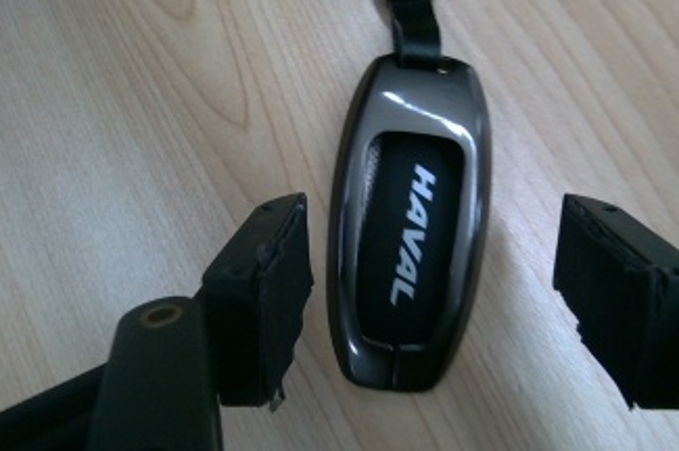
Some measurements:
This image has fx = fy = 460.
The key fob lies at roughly 0.121 metres from the camera.
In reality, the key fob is 0.040 metres wide.
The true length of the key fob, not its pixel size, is 0.082 metres.
